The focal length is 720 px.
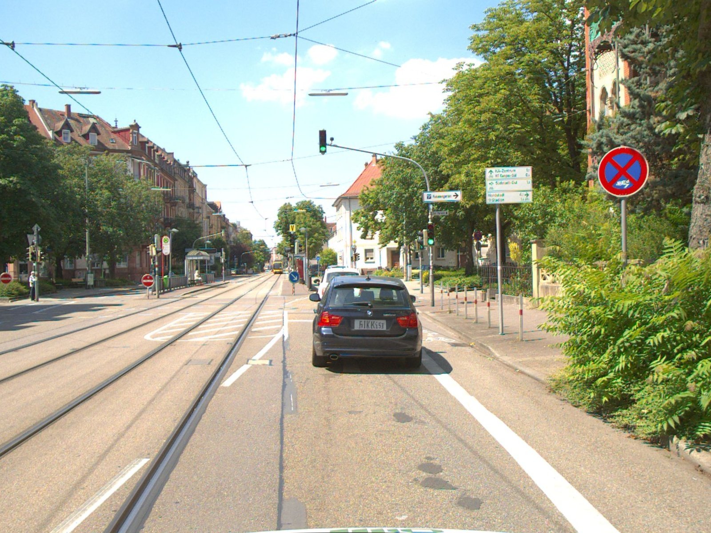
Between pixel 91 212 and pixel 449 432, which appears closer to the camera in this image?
pixel 449 432

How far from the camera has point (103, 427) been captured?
23.4ft

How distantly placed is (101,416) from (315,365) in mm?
4103

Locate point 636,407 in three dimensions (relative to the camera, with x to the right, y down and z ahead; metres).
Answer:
(2.83, 1.36, 7.27)

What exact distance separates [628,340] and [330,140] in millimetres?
21082

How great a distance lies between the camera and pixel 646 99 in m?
12.0

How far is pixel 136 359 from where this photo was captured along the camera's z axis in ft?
41.1

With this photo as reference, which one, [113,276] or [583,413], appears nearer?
[583,413]

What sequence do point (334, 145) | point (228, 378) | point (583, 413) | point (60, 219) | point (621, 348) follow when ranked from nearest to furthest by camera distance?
point (621, 348) → point (583, 413) → point (228, 378) → point (334, 145) → point (60, 219)

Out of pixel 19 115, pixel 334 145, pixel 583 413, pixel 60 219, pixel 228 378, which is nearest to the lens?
pixel 583 413

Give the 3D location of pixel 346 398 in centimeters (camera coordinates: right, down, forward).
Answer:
(-11, 154, 880)

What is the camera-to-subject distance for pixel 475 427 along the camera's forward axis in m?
7.05

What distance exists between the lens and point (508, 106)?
3319cm

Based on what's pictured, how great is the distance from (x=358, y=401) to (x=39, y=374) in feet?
17.5

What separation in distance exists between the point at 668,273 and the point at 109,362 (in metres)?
8.99

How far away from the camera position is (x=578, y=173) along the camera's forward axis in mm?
36821

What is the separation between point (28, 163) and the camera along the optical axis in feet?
153

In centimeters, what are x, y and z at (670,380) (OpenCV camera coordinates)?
(282, 97, 647)

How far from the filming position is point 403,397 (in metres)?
8.75

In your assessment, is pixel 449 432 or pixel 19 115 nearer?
pixel 449 432

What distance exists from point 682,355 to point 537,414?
1.69 meters

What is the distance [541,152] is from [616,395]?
1125 inches

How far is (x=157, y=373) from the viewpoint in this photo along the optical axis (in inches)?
417
